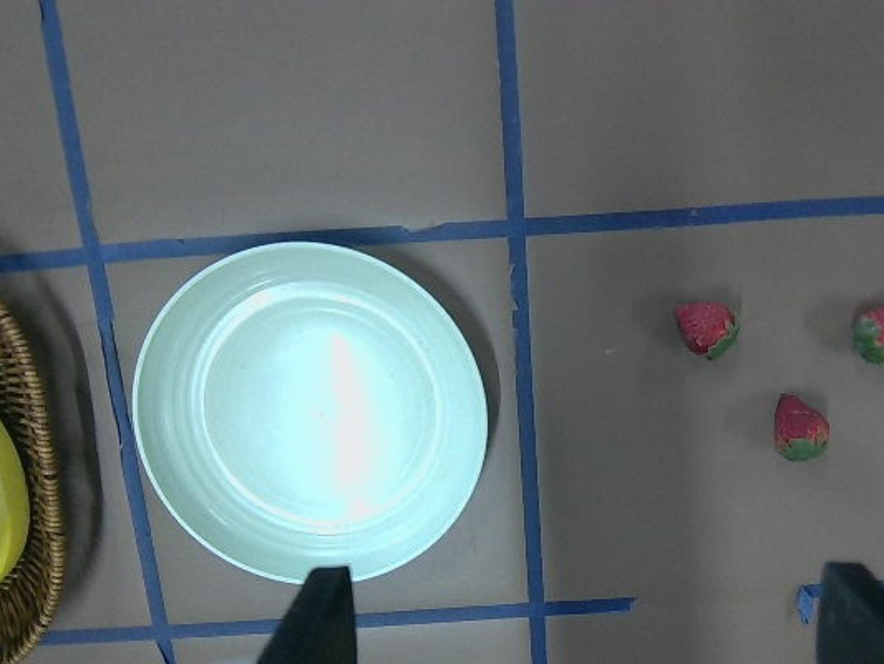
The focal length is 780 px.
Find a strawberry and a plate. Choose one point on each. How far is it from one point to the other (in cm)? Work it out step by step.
Strawberry: at (709, 324), depth ≈ 42.8 cm
Plate: at (310, 402), depth ≈ 45.0 cm
Offset across the image ≈ 23.0 cm
Depth offset = 45.0 − 42.8 = 2.2 cm
Straight-line distance = √(offset across the image² + depth offset²) = √(23.0² + 2.2²) = 23.1 cm
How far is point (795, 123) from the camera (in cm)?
42.5
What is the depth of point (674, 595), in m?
0.49
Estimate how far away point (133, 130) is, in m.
0.42
